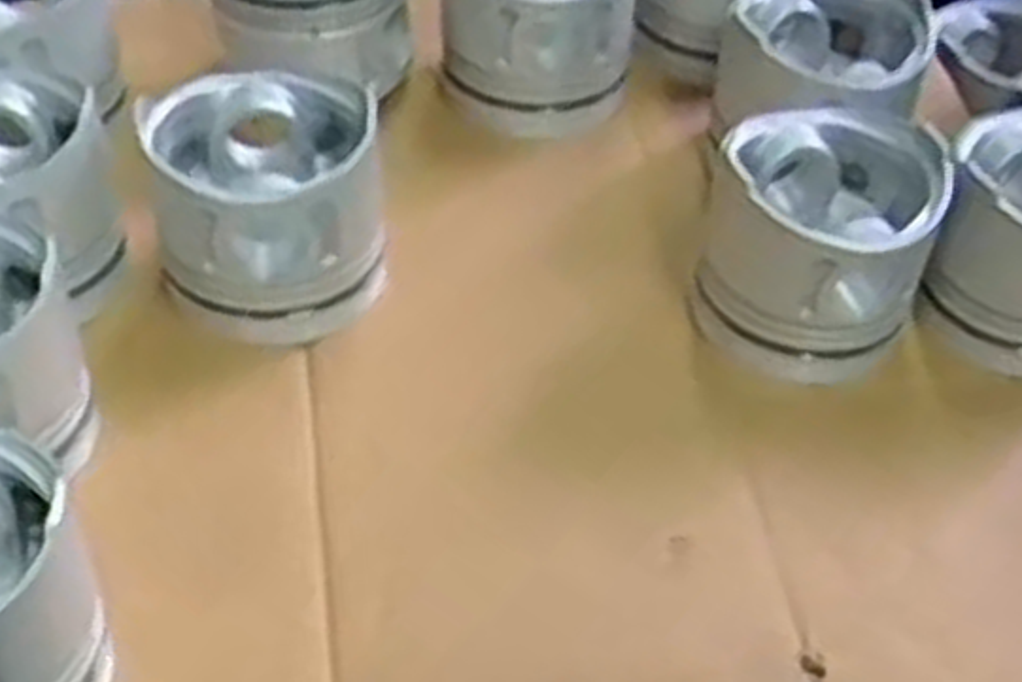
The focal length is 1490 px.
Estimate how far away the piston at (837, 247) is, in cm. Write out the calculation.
Edges: (821, 108), (821, 385)
Physical span ≈ 13.1 cm
Span in pixels = 385 − 108 = 277 px
Depth = focal length × physical span / span in pixels = 1490 × 13.1 / 277 = 70.5 cm
